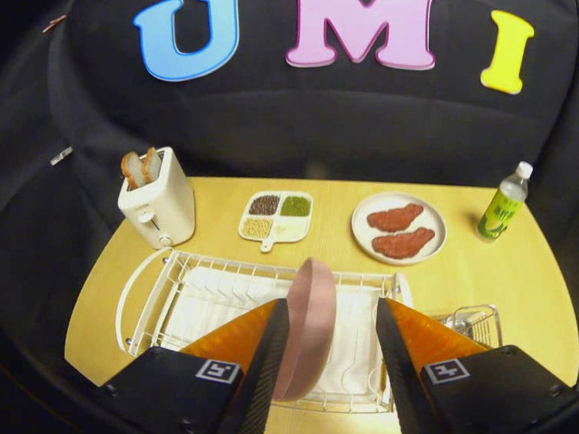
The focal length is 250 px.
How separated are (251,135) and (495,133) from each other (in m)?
0.699

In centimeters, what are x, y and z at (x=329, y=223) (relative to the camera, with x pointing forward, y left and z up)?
(53.6, -8.4, -1.7)

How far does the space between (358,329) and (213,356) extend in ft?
1.054

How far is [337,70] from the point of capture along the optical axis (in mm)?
478

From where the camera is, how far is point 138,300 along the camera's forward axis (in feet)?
1.395

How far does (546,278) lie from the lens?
31.1 cm

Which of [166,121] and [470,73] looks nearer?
[470,73]

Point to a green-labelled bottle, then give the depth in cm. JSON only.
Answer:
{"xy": [504, 204], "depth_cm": 34.7}

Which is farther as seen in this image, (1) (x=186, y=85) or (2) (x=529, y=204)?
(2) (x=529, y=204)

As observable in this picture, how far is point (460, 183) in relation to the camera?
0.670m

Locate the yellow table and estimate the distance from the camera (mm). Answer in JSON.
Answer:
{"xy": [517, 278], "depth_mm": 340}

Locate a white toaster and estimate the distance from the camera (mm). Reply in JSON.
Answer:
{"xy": [157, 199], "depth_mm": 428}

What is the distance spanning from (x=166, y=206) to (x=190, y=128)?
32.3 cm

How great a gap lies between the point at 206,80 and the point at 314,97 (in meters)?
0.283

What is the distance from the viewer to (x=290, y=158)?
26.98 inches

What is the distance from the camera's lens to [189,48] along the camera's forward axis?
1.492 ft

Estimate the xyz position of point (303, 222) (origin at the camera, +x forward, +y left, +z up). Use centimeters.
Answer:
(53.3, -2.9, -1.3)

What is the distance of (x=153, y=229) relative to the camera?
1.527ft

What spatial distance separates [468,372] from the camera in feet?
0.166

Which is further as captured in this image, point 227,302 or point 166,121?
point 166,121
